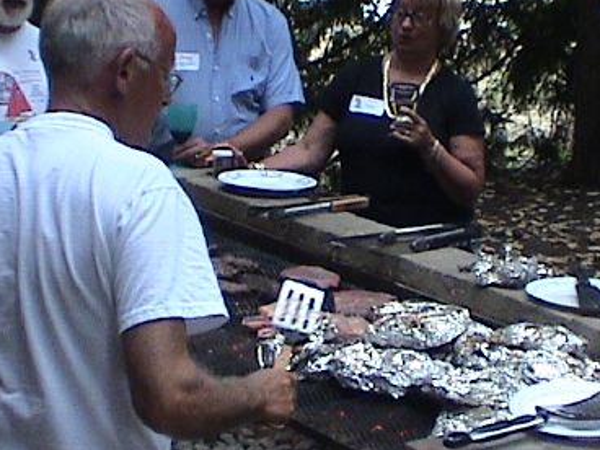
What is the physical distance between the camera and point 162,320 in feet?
6.29

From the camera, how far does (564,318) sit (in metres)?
3.02

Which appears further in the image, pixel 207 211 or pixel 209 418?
pixel 207 211

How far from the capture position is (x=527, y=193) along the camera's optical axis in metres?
8.74

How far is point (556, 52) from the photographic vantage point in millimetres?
9607

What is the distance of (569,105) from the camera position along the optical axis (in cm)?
975

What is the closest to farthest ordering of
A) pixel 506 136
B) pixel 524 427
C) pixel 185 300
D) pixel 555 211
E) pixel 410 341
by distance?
1. pixel 185 300
2. pixel 524 427
3. pixel 410 341
4. pixel 555 211
5. pixel 506 136

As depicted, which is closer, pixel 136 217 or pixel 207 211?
pixel 136 217

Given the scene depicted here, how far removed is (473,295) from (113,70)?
4.78 feet

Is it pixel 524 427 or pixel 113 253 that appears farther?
pixel 524 427

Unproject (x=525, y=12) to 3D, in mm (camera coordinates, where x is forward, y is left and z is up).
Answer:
(9678, -1585, 1494)

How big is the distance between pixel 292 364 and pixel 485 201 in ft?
18.6

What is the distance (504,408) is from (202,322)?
0.78m

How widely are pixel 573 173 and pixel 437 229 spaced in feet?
16.8

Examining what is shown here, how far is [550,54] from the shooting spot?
9.62 meters

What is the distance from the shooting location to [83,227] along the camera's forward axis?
1957mm

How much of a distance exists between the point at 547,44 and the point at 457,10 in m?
5.53

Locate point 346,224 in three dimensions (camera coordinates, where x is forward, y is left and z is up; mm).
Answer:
(3903, -131, 2)

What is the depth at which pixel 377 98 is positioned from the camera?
4.27 m

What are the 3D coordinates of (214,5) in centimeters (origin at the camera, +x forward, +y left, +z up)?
(469, 29, 74)

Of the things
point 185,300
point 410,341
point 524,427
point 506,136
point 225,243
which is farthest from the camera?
point 506,136

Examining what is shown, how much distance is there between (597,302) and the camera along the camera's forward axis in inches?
120

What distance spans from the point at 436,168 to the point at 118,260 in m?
2.22
